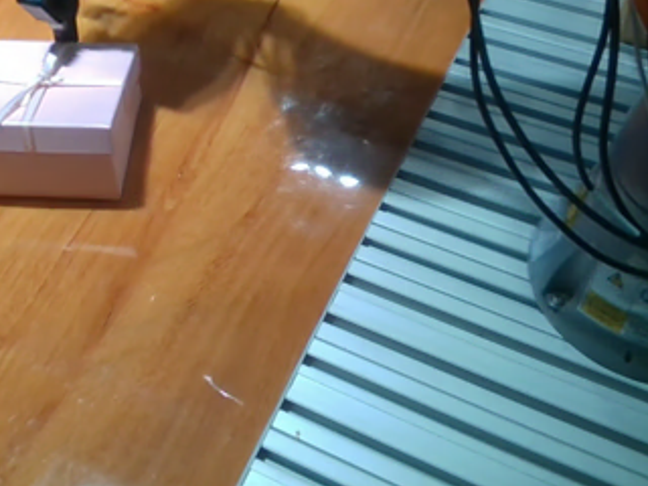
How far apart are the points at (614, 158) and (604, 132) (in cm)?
2.9
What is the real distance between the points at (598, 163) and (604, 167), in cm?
0.9
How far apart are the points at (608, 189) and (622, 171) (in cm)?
2.0
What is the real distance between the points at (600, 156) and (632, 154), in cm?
3.3
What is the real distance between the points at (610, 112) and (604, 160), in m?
0.042
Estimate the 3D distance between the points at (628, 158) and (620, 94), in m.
0.062
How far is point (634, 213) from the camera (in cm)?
68.5
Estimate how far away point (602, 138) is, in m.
0.723
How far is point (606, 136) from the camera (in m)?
0.717
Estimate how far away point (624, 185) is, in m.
0.690
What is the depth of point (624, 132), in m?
0.699
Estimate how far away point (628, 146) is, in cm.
69.2
